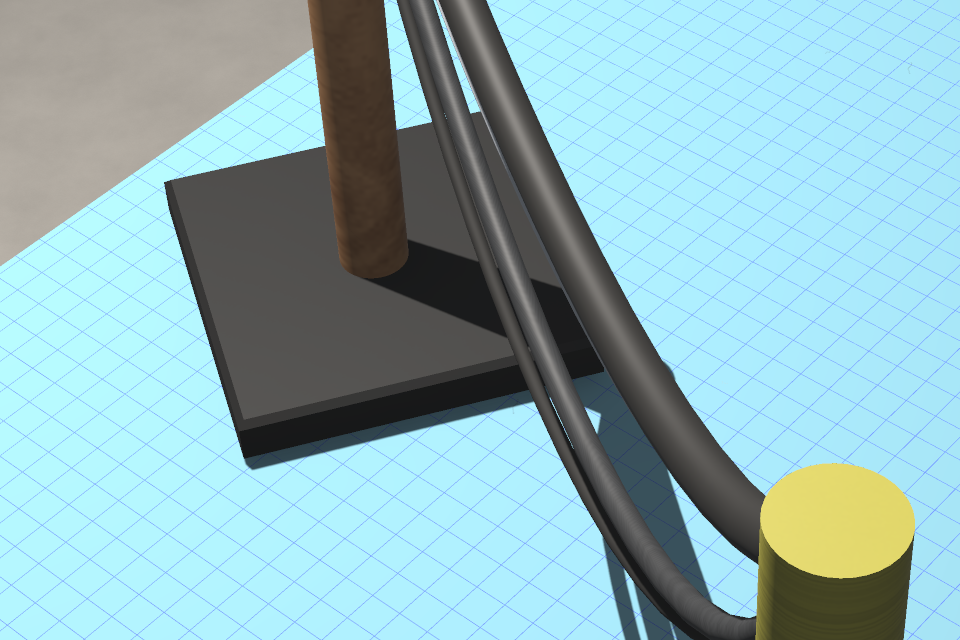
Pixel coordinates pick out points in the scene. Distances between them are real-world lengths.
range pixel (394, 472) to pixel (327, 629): 0.057 m
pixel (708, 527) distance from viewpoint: 0.666 m
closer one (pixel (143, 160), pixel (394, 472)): pixel (394, 472)
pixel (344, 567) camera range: 0.662 m
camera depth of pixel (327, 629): 0.647 m
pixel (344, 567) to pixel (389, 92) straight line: 0.130 m
